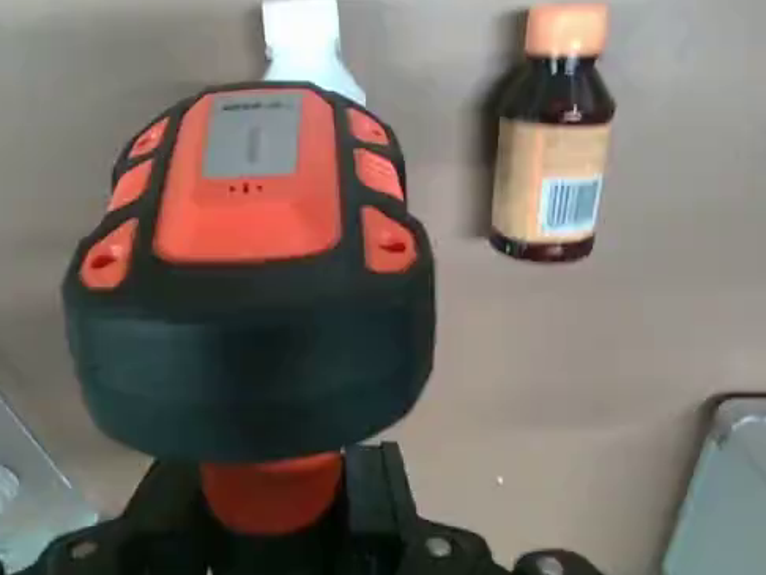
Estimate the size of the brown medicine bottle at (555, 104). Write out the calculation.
Physical span ~ 9.8 cm
Endpoints: (548, 262), (560, 5)
Span in pixels = sqrt((560 - 548)**2 + (262 - 5)**2) = 257 px
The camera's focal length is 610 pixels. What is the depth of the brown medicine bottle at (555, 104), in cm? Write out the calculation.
Depth = focal length * physical span / span in pixels = 610 * 9.8 / 257 = 23.3 cm
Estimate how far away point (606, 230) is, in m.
0.293
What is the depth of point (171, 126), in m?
0.116
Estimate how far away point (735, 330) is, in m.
0.318
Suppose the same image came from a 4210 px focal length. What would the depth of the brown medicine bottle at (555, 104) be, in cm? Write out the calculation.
Depth = focal length * physical span / span in pixels = 4210 * 9.8 / 257 = 160.5 cm
